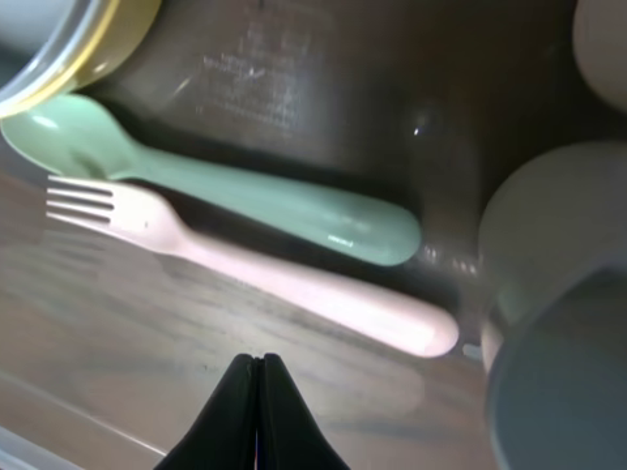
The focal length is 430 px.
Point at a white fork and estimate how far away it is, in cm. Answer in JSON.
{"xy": [404, 321], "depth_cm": 15.3}
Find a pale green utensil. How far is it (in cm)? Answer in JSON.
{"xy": [67, 135], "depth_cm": 16.7}
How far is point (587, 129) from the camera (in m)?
0.132
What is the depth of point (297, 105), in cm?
15.1
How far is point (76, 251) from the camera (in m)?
0.190
